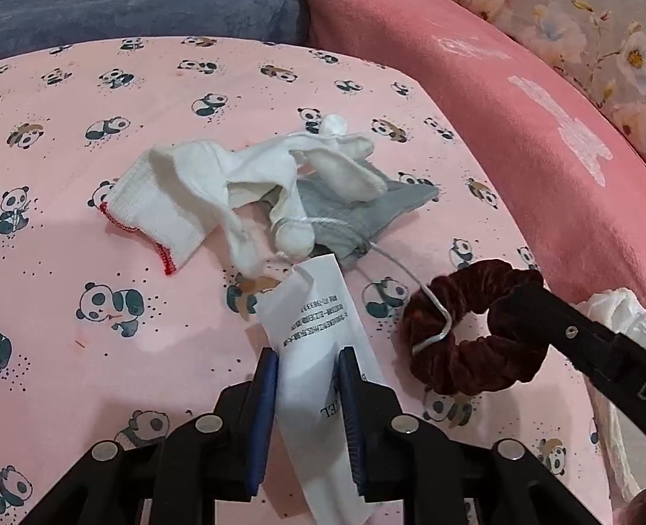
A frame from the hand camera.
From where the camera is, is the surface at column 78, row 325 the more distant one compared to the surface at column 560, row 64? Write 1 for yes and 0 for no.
0
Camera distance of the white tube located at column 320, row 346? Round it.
5 inches
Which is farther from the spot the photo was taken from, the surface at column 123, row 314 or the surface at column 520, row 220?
The surface at column 520, row 220
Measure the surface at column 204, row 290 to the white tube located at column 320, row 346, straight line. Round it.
3 inches
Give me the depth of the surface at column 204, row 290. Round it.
6 inches
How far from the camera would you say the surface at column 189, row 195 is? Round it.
6 inches
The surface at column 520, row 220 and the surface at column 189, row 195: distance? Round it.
17 inches
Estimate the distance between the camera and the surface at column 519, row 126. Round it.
15 inches
